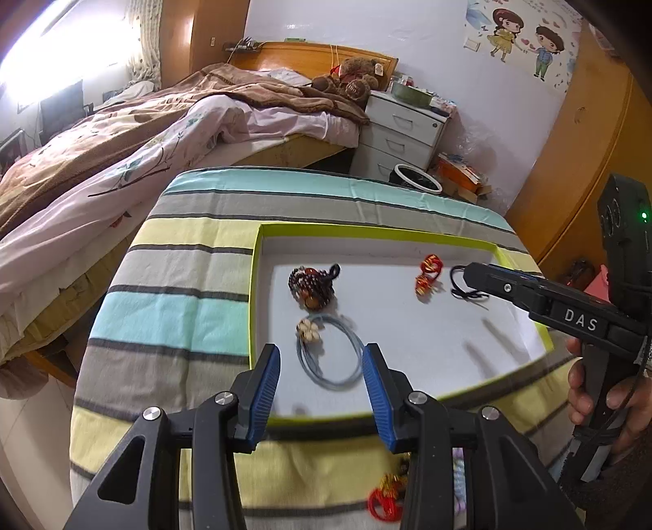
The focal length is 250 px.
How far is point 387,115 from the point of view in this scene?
983 millimetres

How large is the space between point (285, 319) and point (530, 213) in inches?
53.98

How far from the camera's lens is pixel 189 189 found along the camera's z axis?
26.6 cm

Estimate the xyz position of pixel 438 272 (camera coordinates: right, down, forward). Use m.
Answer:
(0.116, -0.013, 0.233)

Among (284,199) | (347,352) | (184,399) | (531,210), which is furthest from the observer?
(531,210)

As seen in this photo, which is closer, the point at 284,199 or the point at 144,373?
the point at 144,373

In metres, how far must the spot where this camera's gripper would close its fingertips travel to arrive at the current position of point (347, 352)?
0.047

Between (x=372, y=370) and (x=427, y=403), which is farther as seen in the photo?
(x=372, y=370)

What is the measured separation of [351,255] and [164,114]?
86.1cm

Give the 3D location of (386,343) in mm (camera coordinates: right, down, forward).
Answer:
(48, 44, 183)

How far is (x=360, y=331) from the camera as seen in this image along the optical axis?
0.611ft

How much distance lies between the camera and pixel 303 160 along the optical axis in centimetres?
92.1

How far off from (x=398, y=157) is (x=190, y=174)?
1.123 metres

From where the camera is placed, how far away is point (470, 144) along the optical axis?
1.169 m

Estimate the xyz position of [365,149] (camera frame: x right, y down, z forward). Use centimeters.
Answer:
(22.1, -71.8, 117.3)

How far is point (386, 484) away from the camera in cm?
11.4

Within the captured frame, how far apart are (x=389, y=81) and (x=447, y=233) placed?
134.4 cm

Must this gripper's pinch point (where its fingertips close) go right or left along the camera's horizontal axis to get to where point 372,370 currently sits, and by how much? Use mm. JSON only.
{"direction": "right", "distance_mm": 21}

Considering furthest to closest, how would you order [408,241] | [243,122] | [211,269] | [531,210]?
[531,210]
[243,122]
[408,241]
[211,269]

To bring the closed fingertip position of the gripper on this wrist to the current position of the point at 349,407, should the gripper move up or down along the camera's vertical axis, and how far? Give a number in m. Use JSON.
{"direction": "down", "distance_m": 0.044}

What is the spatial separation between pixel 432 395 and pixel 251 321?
0.138 m

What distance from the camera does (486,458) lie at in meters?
0.047

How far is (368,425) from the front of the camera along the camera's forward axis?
14.3 cm

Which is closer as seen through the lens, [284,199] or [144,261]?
[144,261]

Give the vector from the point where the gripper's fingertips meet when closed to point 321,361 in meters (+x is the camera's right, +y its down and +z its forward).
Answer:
(-0.001, 0.017, 0.035)

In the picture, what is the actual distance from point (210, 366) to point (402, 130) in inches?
49.63

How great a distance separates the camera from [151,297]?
165 millimetres
